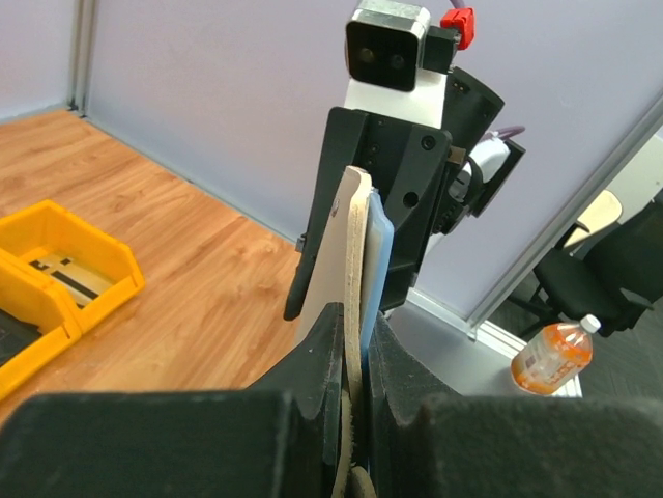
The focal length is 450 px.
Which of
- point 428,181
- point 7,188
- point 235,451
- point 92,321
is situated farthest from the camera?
point 7,188

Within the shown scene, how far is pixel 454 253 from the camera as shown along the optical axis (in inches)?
37.08

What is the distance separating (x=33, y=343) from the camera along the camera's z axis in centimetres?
54.0

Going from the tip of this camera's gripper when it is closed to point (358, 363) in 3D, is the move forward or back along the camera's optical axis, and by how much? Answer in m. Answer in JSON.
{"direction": "back", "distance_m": 0.043}

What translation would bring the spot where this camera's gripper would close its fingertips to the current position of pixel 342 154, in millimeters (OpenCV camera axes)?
(-3, -72, 99)

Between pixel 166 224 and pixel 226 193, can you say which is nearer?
pixel 166 224

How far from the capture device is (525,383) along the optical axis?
0.90 meters

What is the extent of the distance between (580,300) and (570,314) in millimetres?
107

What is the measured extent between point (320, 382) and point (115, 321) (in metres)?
0.66

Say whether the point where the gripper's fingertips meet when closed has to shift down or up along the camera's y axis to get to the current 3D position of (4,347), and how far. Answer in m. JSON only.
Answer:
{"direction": "down", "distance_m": 0.096}

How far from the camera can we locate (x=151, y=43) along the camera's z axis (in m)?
0.93

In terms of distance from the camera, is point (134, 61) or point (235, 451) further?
point (134, 61)

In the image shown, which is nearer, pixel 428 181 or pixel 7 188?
pixel 428 181

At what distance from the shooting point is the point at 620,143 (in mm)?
732

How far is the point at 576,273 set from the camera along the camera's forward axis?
7.939 ft

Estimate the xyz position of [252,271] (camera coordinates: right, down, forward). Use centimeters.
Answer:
(-14.7, 4.2, 84.9)

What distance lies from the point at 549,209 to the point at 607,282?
6.217ft

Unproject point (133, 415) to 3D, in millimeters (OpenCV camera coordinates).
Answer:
(-15, 12, 34)

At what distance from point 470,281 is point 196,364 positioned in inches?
23.37

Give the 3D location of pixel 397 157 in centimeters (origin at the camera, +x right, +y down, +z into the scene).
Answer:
(3.7, -5.2, 25.2)

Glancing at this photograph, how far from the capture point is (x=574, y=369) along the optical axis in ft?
2.75

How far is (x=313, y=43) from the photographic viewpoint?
2.709 feet

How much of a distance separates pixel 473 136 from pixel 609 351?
10.995ft

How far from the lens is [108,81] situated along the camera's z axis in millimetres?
1006

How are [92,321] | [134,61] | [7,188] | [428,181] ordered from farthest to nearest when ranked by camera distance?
[134,61], [7,188], [92,321], [428,181]

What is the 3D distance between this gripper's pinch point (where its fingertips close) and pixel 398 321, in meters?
0.79
